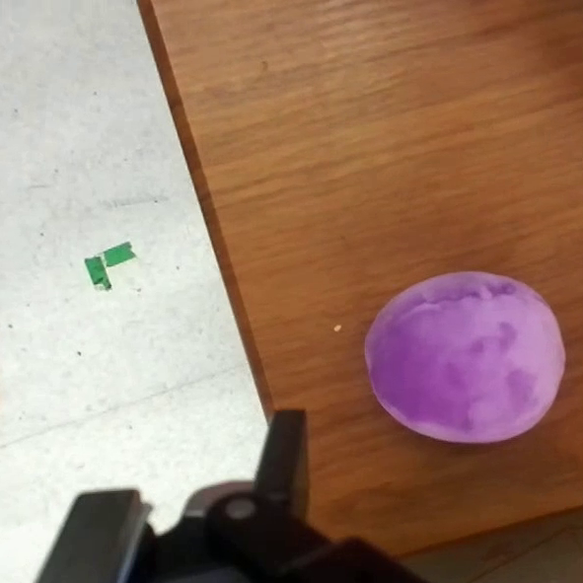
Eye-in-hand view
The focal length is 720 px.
1. Give me the width of the purple plush toy, please.
I'd say 2.6in.
2. How far does the purple plush toy lie from the point of view of this shot?
Approximately 9.2in.
